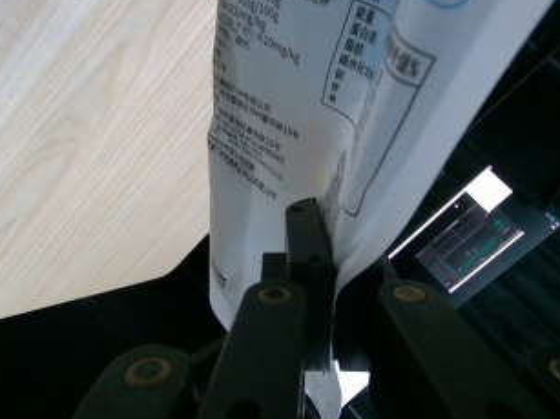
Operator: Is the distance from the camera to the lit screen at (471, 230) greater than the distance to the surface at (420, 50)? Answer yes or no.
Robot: yes
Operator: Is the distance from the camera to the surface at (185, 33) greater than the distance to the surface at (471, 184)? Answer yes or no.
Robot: no
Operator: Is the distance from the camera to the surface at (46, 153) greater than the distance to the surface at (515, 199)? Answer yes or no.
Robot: no
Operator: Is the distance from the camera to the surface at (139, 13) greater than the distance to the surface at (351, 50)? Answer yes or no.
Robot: yes
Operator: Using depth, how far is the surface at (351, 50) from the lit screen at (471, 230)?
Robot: roughly 1313 mm
